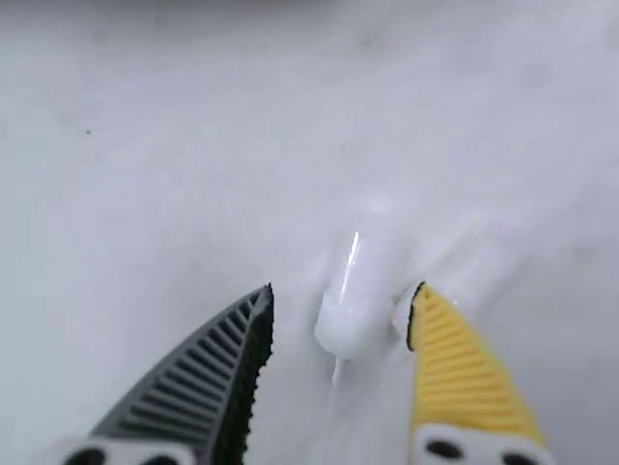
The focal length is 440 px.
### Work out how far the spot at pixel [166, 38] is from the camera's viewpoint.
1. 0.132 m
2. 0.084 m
1

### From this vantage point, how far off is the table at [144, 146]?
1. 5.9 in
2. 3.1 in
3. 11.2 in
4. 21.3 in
1

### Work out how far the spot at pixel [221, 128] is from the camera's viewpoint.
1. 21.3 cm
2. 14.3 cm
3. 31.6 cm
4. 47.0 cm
2

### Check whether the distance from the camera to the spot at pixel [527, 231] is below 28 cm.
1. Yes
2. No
1

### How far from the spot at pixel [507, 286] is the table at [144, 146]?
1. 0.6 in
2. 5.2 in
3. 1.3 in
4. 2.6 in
2

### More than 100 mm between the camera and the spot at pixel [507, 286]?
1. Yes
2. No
1

